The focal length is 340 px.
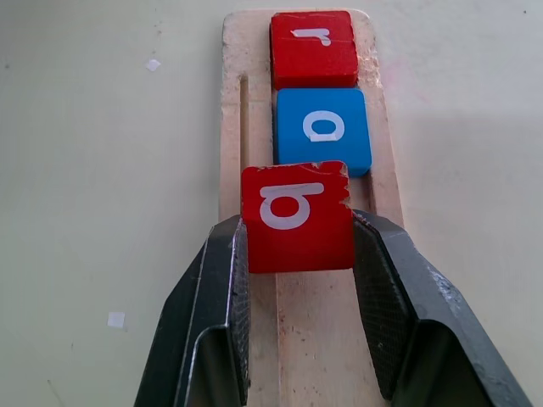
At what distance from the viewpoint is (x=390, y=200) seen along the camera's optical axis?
0.363ft

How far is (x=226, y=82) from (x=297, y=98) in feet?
0.09

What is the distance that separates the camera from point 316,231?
3.65 inches

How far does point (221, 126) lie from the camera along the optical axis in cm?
11.9

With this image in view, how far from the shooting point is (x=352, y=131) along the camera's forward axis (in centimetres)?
11.3

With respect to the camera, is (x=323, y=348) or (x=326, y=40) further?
(x=326, y=40)

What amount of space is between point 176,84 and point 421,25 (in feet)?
0.34

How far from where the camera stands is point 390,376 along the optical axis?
0.214ft

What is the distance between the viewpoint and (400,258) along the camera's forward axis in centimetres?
6.8

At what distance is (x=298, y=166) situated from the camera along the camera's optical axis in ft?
0.33

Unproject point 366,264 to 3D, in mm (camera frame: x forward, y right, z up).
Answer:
(80, 23, -15)

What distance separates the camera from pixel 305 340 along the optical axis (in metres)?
0.10

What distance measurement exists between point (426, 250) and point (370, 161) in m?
0.03

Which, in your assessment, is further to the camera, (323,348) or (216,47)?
(216,47)

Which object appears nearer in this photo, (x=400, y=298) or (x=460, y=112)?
(x=400, y=298)

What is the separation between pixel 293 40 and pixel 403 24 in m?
0.05

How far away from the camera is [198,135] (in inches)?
4.88

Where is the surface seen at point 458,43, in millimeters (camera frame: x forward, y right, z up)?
(134, 77, 65)

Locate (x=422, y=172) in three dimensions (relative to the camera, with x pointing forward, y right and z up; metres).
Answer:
(0.116, 0.054, 0.011)

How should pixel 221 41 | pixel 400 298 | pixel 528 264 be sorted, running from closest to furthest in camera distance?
pixel 400 298 → pixel 528 264 → pixel 221 41

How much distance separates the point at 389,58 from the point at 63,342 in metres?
0.15

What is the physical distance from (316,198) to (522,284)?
71 mm

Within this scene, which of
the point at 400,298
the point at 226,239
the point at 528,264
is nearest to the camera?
the point at 400,298
